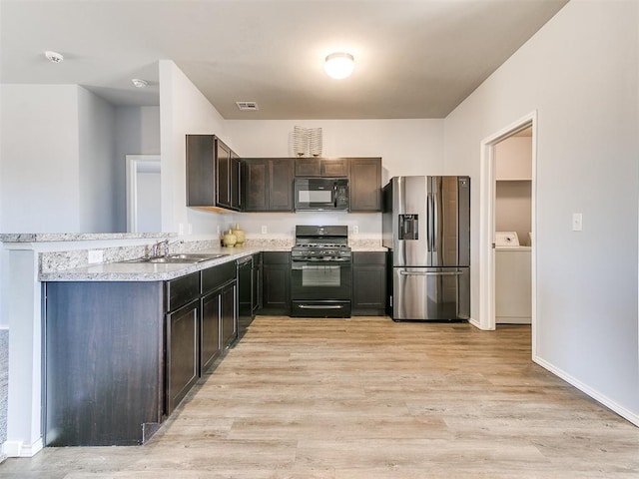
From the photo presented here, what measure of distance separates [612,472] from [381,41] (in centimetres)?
300

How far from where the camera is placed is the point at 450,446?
1.56 meters

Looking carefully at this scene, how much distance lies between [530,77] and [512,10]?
587mm

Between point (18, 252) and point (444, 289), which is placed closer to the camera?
point (18, 252)

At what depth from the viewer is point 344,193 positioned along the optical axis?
4.08m

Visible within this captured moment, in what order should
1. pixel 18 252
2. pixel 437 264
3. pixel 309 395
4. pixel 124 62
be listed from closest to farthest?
pixel 18 252 → pixel 309 395 → pixel 124 62 → pixel 437 264

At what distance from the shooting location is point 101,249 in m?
1.92

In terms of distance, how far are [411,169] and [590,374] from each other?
3132 millimetres

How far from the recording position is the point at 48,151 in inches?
135

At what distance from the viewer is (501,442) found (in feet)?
5.20

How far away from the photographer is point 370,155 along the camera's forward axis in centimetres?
446

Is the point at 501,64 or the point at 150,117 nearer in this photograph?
the point at 501,64

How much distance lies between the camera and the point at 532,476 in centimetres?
137

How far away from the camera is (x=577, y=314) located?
212 cm

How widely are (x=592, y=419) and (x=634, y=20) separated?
222 cm

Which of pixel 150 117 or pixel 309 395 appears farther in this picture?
pixel 150 117

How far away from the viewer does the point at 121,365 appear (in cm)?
156

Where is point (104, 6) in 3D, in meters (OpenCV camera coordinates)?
(-1.49, -1.62, 2.18)

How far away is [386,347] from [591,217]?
1813 millimetres

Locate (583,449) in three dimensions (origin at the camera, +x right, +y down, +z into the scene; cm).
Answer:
(129, 103, 154)

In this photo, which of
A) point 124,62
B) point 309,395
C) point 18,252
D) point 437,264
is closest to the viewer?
point 18,252

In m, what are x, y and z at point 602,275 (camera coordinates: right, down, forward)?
(1.73, 0.22, 1.92)

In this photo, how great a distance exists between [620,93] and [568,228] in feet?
2.79
